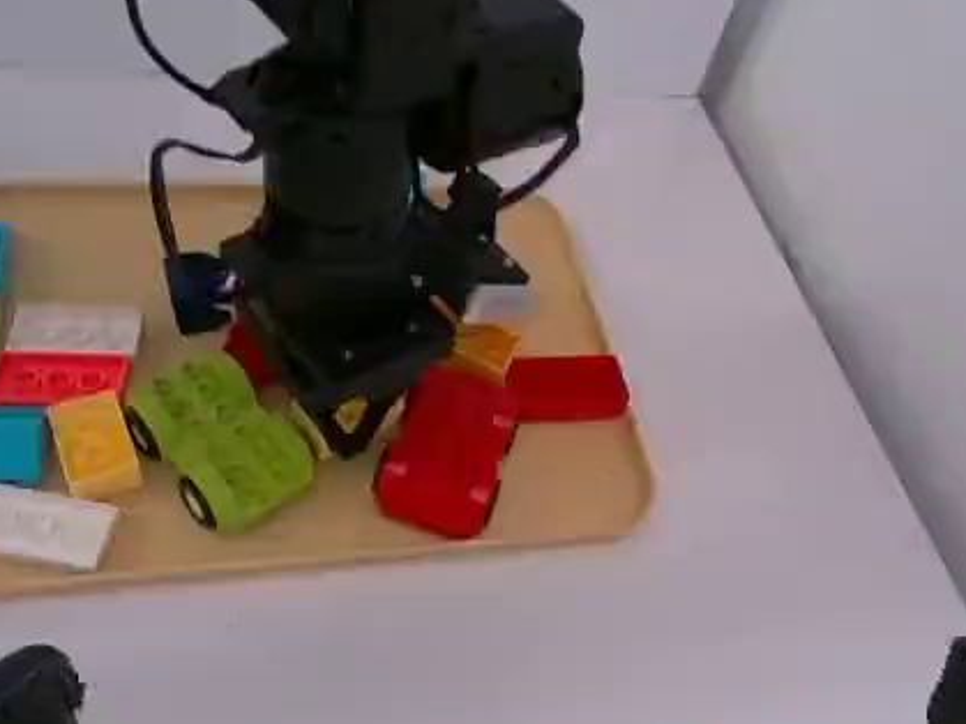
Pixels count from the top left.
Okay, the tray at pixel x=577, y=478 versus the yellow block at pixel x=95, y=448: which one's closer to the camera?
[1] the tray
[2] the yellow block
[2]
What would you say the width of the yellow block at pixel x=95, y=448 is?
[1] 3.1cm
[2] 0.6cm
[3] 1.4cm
[1]
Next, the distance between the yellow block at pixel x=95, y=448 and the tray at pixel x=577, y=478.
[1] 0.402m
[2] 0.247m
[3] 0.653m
[2]
